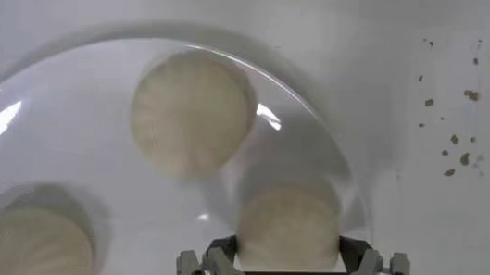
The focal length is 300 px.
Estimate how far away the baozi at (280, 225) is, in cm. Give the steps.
Real size ≈ 7.7 cm
Edges: (238, 225), (339, 225)
Size in pixels = 339 − 238 = 101 px
Distance from the camera = focal length × real size ÷ size in pixels = 300 × 7.7 ÷ 101 = 22.9 cm
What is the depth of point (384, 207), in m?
0.264
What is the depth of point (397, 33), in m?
0.254
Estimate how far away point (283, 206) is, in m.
0.228
